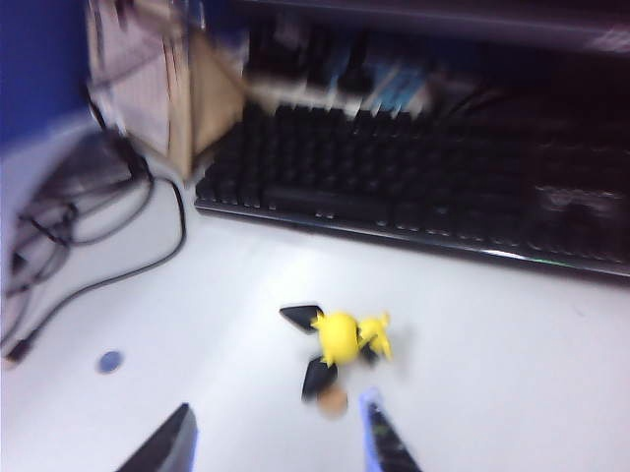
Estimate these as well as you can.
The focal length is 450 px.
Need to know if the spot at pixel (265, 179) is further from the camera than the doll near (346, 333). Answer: yes
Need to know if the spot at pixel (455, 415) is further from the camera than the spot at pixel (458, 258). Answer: no
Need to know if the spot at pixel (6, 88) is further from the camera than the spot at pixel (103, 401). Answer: yes
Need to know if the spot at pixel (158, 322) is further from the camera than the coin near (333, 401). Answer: yes
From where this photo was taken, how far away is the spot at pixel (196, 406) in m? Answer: 0.307
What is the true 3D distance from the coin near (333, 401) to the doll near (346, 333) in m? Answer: 0.045
